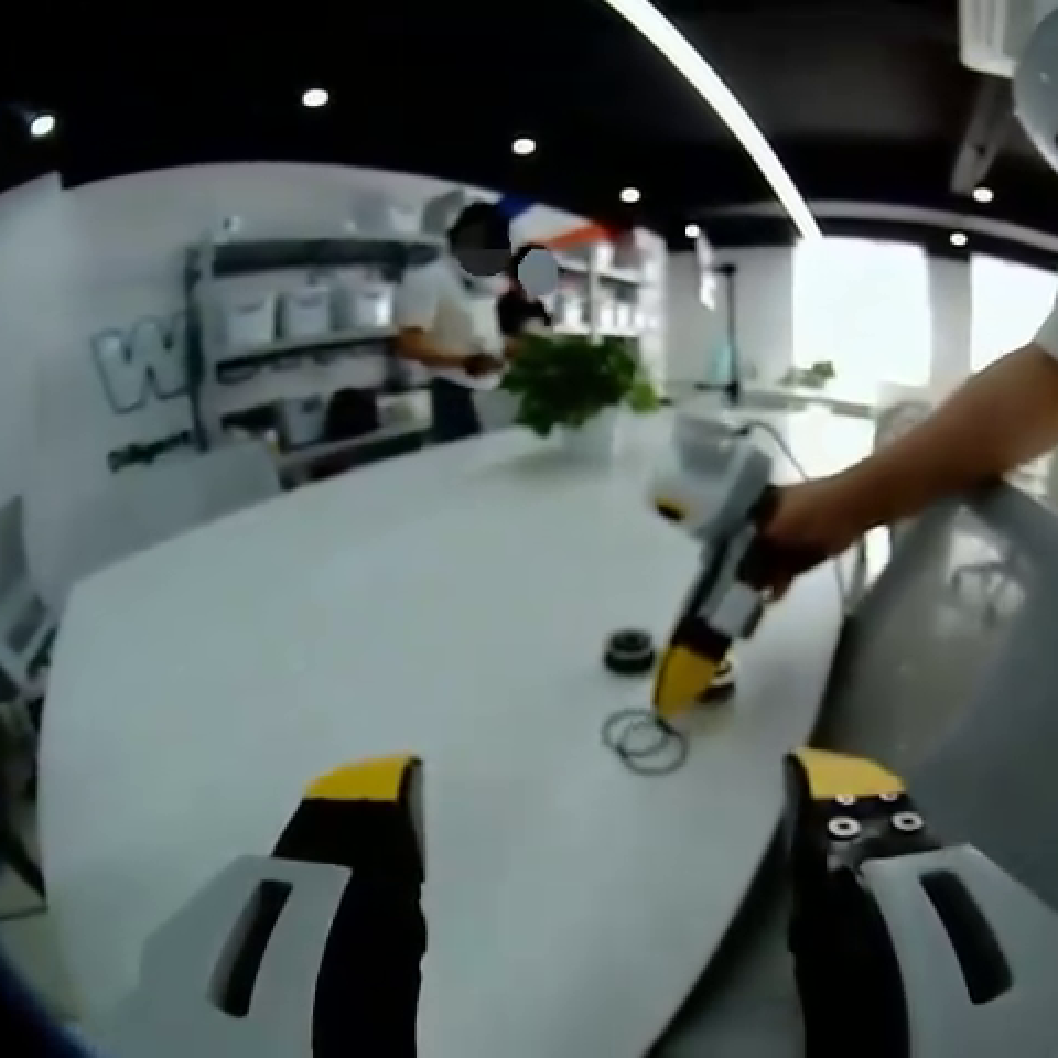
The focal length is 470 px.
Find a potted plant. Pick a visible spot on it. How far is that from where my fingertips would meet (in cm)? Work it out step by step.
Where the fingertips would meet: pixel (607, 760), depth ≈ 11.6 cm
Potted plant: pixel (571, 384), depth ≈ 94.5 cm
Ahead = object depth - fingertip depth = 94.5 - 11.6 = 82.9 cm
Right of the fingertips ≈ -4.9 cm
Down from the fingertips ≈ -38.5 cm
Straight-line distance = √(ahead² + right² + down²) = √(82.9² + (-4.9)² + (-38.5)²) = 91.5 cm
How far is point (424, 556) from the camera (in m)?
0.59
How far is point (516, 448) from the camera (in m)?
1.26
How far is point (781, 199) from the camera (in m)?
3.37
